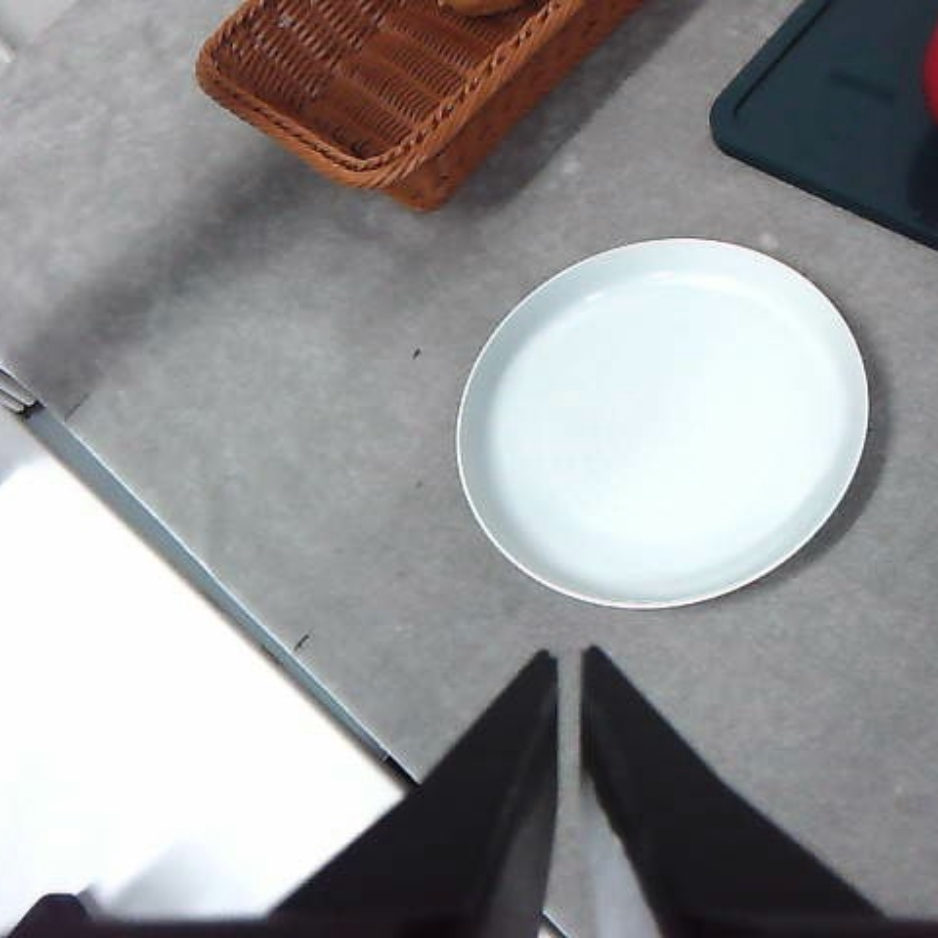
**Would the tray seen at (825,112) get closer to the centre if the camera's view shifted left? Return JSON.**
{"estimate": "no"}

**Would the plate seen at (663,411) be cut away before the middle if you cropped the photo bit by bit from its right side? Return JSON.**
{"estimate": "yes"}

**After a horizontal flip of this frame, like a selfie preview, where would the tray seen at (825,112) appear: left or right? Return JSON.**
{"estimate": "left"}

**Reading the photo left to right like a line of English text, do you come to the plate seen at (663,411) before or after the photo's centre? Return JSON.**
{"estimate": "after"}

